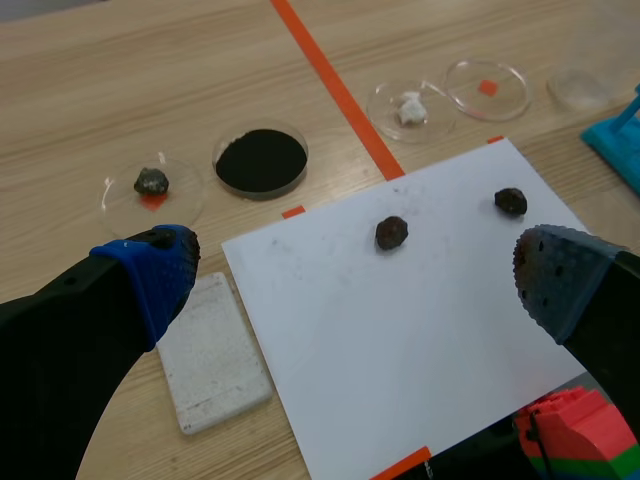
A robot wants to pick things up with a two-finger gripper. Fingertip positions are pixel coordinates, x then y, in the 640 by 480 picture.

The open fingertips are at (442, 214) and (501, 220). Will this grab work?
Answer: No

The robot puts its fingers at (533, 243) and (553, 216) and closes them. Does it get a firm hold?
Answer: No

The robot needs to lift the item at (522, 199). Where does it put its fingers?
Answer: [[479, 202], [536, 209]]

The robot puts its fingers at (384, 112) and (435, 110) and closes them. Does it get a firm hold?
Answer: Yes

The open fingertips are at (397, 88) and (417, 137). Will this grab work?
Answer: Yes

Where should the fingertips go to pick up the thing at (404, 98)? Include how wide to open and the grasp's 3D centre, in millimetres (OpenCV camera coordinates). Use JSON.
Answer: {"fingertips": [[385, 111], [434, 110]], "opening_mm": 50, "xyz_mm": [88, -139, 399]}

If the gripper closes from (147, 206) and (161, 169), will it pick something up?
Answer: Yes

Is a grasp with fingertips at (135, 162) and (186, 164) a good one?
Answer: No

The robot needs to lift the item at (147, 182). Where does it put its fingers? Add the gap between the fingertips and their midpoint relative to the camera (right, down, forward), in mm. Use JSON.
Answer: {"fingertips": [[130, 208], [174, 168]], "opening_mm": 53, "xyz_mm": [-150, -52, 344]}

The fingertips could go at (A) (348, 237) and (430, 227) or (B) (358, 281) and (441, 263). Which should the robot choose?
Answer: A

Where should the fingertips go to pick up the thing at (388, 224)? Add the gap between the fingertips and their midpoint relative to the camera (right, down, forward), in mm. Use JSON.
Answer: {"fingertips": [[363, 226], [417, 245]], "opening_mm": 48, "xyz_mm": [56, -9, 328]}

